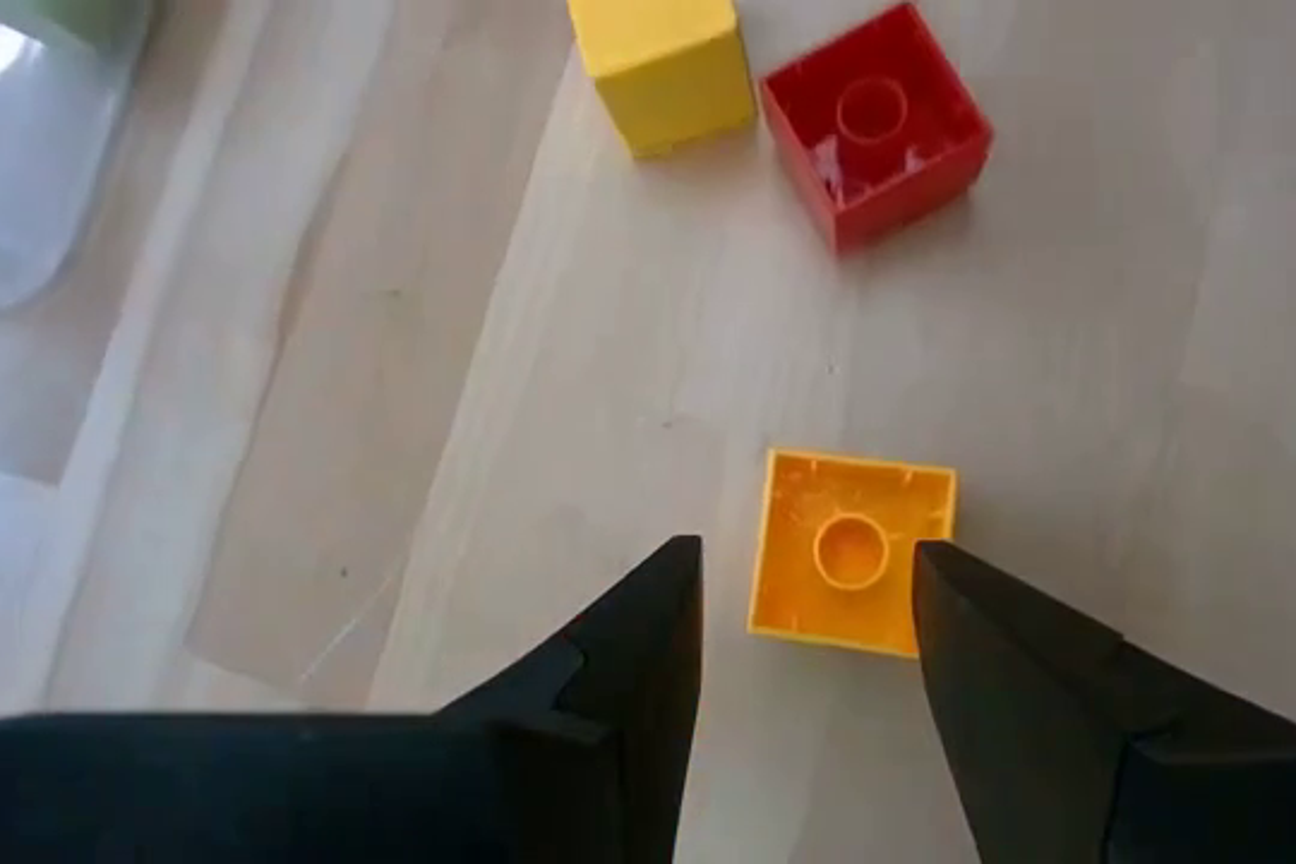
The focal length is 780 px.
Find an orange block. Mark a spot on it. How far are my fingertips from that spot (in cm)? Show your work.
Where the fingertips would meet: at (789, 575), depth ≈ 11.0 cm
Orange block: at (850, 507), depth ≈ 13.5 cm
Forward = object depth − fingertip depth = 13.5 − 11.0 = 2.5 cm
Right of the fingertips ≈ 1.3 cm
Down from the fingertips ≈ -0.7 cm
Total distance = √(forward² + right² + down²) = √(2.5² + 1.3² + (-0.7)²) = 2.9 cm
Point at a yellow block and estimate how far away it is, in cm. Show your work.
Location: (658, 46)
Edges: (597, 81), (742, 49)
Span in pixels = √((742 − 597)² + (81 − 49)²) = 148 px
Real span ≈ 2.8 cm
Distance from the camera = focal length × real span ÷ span in pixels = 780 × 2.8 ÷ 148 = 14.8 cm
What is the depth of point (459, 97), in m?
0.180
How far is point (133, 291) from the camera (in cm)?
18.8
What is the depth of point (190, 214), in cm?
18.8
